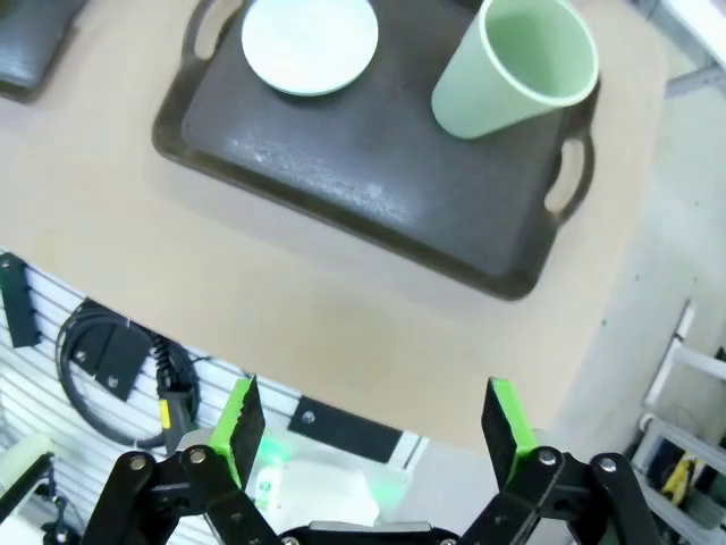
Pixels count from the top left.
Which is further off, the pale green cup at 517,68 or point 435,228? Reply in plain English.
Answer:
Point 435,228 is further.
Which is further off, point 622,343 or the light blue bowl at 310,42? Reply in plain English.
Answer:
Point 622,343 is further.
Which is further off, point 556,49 or point 258,127? Reply in plain English.
Answer:
Point 258,127 is further.
Which is further off, point 448,99 or point 487,328? Reply in plain English.
Answer:
Point 487,328 is further.
Can you tell how far point 338,444 is from the camera in centimetres? Reply in plain English.
Answer:
It's roughly 54.4 centimetres from the lens.
